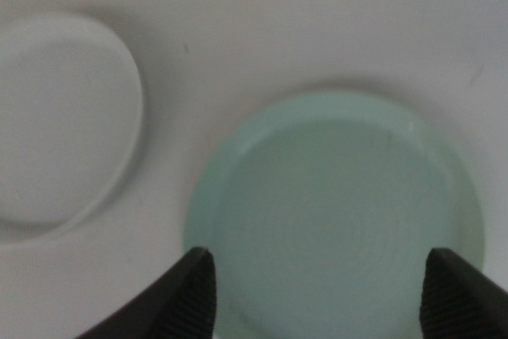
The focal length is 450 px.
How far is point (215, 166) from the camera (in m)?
0.32
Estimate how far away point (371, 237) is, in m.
0.29
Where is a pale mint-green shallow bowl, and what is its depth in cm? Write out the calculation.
Position in the image: (336, 192)
Endpoints: (187, 214), (480, 214)
Size in the image = 480 − 187 = 293 px
Physical size ≈ 19.1 cm
Distance from the camera = focal length × physical size / size in the image = 450 × 19.1 / 293 = 29.3 cm
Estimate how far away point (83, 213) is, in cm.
31.5
